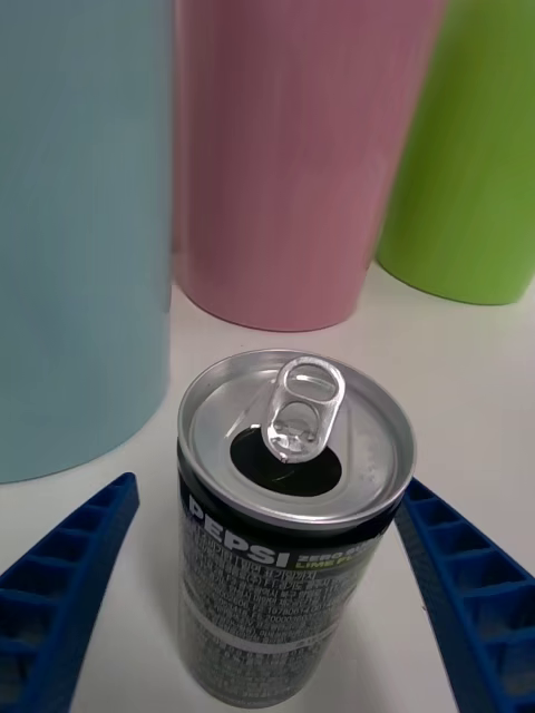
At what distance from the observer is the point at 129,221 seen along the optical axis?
160 millimetres

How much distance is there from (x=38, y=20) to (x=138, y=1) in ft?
0.110

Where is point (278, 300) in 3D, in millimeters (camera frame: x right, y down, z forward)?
(9, -41, 305)

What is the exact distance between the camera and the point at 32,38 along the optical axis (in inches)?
4.31

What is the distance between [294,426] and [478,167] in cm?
32.4

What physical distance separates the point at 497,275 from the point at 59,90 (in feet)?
1.197

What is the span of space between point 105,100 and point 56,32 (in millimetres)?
20

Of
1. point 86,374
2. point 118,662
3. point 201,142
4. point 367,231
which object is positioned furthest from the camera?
point 367,231

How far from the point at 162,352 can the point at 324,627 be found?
0.151 metres

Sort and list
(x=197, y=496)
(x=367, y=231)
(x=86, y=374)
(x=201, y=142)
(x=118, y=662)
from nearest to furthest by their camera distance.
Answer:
1. (x=197, y=496)
2. (x=118, y=662)
3. (x=86, y=374)
4. (x=201, y=142)
5. (x=367, y=231)

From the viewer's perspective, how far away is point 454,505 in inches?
8.39

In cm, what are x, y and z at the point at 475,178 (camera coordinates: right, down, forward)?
(16.3, -14.0, 33.7)

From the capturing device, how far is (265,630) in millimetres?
103

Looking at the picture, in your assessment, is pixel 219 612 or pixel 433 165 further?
pixel 433 165

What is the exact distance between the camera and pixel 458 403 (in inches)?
11.04

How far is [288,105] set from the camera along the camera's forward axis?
0.229 metres

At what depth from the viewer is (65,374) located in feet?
0.566

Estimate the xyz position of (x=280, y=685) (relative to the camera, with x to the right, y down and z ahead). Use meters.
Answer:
(0.004, 0.096, 0.128)

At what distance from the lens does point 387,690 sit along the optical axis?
14.5cm

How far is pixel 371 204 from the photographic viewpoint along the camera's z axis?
0.282m

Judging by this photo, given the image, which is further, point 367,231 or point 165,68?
point 367,231

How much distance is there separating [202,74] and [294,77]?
5.1 cm

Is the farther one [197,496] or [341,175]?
[341,175]
